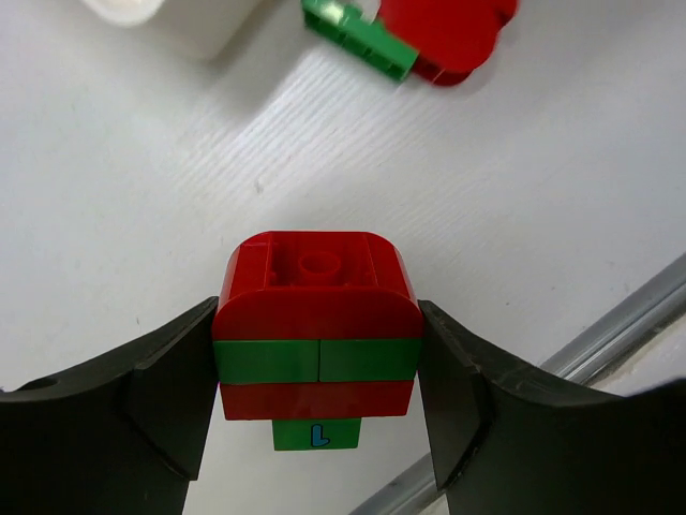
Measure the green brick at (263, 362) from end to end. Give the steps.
Real size: about 3.0 cm
Endpoints: (215, 362), (317, 362)
Apparent size = 317 - 215 = 102 px
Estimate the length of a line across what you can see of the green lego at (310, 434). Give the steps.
Real size: about 3.0 cm
Endpoints: (273, 436), (358, 433)
Apparent size = sqrt((358 - 273)^2 + (436 - 433)^2) = 85 px
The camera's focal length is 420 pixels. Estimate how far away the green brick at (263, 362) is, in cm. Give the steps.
Distance = focal length * real size / apparent size = 420 * 3.0 / 102 = 12.4 cm
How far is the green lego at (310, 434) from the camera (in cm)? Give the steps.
Distance = focal length * real size / apparent size = 420 * 3.0 / 85 = 14.8 cm
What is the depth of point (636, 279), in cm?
26.1
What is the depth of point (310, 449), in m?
0.153
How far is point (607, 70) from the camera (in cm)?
24.0
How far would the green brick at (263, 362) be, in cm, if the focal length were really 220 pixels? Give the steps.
Distance = focal length * real size / apparent size = 220 * 3.0 / 102 = 6.5 cm
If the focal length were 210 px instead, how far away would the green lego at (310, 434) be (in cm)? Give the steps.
Distance = focal length * real size / apparent size = 210 * 3.0 / 85 = 7.4 cm
